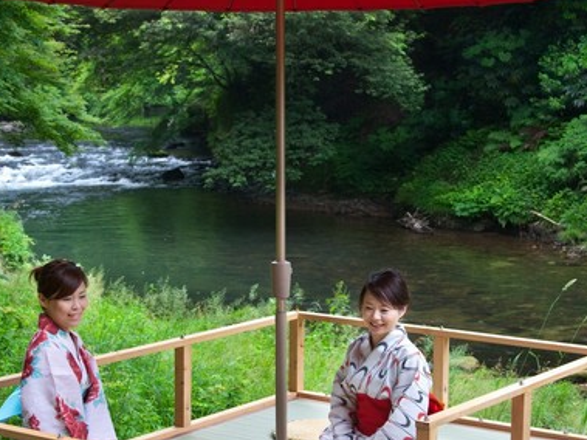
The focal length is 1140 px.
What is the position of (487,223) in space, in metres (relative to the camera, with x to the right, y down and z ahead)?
(3.73, 0.07, 22.02)

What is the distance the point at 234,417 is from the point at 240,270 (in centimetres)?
1192

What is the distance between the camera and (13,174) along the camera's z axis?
28077 mm

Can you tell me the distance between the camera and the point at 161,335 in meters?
9.00

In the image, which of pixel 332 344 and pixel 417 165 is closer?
pixel 332 344

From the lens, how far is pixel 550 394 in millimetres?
9173

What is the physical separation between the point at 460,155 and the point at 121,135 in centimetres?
1464

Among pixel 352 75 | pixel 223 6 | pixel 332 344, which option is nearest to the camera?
pixel 223 6

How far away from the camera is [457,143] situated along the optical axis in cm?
2420

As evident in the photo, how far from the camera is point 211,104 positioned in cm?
2822

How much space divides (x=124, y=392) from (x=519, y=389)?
315 cm

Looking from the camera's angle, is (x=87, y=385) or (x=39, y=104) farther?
(x=39, y=104)

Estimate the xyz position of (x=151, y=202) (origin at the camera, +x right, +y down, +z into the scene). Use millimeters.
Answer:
(-3114, -389, 24799)

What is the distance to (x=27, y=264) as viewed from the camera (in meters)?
13.0

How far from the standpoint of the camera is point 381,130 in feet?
82.9

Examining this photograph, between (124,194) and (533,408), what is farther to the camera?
(124,194)

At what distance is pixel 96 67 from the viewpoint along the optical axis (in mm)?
24349

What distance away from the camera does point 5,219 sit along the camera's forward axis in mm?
14441

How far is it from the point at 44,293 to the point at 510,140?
1957 centimetres

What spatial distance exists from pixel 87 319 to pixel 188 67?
16.6 meters

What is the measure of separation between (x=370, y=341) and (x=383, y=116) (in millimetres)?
22090

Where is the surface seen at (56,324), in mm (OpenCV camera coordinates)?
(-892, 394, 4268)

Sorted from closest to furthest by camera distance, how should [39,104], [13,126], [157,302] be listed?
[39,104] < [157,302] < [13,126]
